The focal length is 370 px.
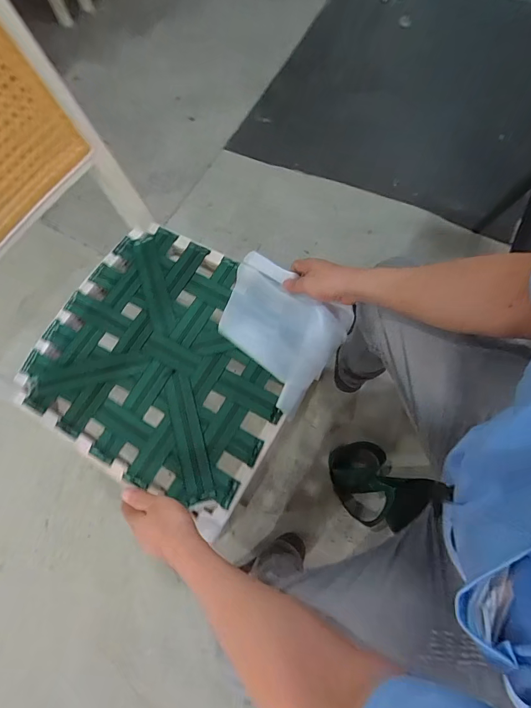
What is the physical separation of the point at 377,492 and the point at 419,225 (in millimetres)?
810

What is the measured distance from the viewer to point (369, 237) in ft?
3.899

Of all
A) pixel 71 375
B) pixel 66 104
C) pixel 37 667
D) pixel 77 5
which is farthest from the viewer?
pixel 77 5

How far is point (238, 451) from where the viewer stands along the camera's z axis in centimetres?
60.7

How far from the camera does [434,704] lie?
0.234 meters

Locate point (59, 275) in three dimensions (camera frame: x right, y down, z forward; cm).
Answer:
(-68.9, -26.4, 124.3)

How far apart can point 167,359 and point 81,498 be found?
0.591 meters

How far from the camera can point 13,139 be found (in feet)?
1.614

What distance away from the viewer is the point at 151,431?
0.625 meters

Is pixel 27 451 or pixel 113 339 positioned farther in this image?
pixel 27 451

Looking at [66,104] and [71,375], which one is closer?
[66,104]

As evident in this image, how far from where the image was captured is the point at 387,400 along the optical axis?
102.6cm

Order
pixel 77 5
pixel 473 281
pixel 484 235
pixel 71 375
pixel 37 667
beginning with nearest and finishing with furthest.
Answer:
pixel 473 281, pixel 71 375, pixel 37 667, pixel 484 235, pixel 77 5

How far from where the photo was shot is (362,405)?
3.392 feet

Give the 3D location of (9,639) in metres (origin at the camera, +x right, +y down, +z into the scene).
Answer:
(-0.623, 0.695, 0.903)

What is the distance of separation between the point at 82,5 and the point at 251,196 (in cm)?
125.7

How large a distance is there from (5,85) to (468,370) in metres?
0.689

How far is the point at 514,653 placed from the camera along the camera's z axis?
0.218 metres

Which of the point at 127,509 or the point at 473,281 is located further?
the point at 127,509

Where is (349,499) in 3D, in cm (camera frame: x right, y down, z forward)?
(22.0, 38.2, 97.5)

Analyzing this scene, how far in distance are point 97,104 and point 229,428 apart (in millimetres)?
1243

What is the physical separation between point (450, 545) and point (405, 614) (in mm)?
96

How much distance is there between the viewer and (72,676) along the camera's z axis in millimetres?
867
